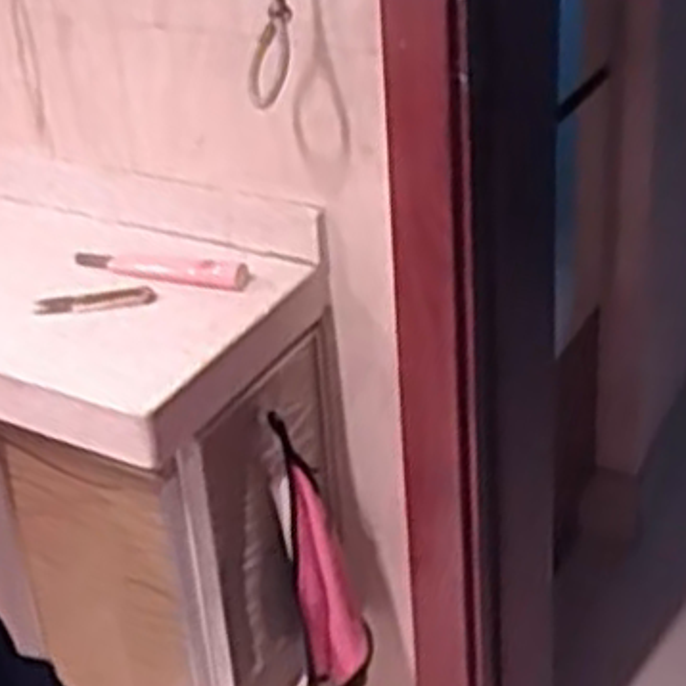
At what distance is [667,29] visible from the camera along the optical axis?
1.333m

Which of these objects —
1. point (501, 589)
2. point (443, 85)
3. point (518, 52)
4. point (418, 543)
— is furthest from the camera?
point (501, 589)

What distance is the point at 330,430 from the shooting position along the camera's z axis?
1.132 metres

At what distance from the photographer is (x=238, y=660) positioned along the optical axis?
3.766 ft

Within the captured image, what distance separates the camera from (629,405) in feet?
5.750

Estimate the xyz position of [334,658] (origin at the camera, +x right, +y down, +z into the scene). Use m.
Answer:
(-0.009, 0.286, 1.162)

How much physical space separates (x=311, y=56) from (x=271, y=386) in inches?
10.97

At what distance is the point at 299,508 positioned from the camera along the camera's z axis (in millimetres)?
1094

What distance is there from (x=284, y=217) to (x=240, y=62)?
13.8cm

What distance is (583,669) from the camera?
70.93 inches

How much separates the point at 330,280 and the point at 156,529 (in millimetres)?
250

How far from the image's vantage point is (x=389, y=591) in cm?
123.3

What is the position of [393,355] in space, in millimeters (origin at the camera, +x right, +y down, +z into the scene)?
(43, 10, 1058)

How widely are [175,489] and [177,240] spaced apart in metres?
0.221

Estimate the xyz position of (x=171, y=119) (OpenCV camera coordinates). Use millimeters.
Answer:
(-149, -194, 1060)

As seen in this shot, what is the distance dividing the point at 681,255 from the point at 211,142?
0.860 metres

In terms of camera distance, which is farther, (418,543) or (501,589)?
(501,589)

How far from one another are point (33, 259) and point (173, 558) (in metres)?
0.287

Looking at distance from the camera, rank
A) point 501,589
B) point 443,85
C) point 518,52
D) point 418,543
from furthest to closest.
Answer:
point 501,589
point 418,543
point 518,52
point 443,85

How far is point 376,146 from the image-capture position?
967mm

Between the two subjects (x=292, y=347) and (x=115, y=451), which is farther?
(x=292, y=347)

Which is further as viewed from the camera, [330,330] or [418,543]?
[418,543]

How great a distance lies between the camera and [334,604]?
113.9 cm
